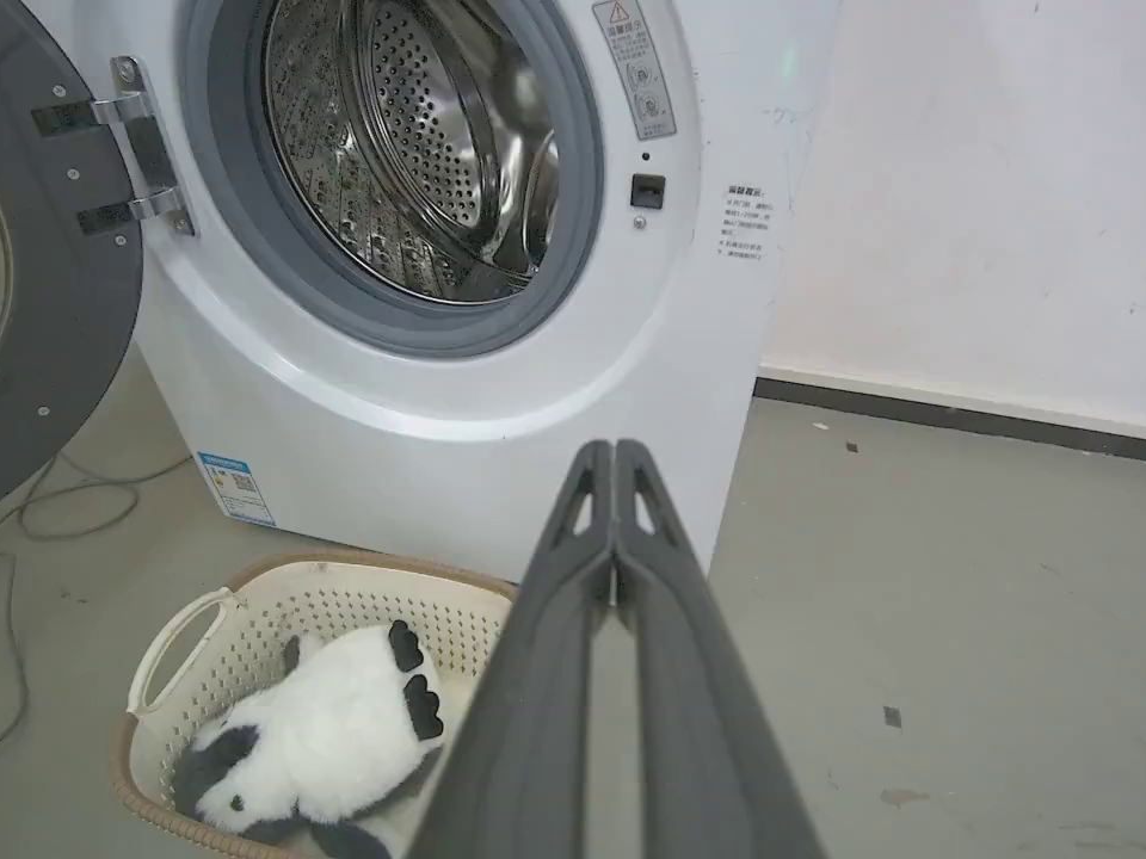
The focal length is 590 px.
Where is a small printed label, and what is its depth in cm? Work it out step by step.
Location: (745, 204)
Endpoints: (740, 259), (752, 186)
Size in the image = sqrt((752 - 740)^2 + (259 - 186)^2) = 74 px
Physical size ≈ 4.6 cm
Depth = focal length * physical size / size in the image = 590 * 4.6 / 74 = 36.7 cm
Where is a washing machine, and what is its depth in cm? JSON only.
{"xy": [417, 210], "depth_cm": 84.6}
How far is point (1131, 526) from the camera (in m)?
0.841
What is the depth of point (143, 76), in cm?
43.6
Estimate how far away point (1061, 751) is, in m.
0.583
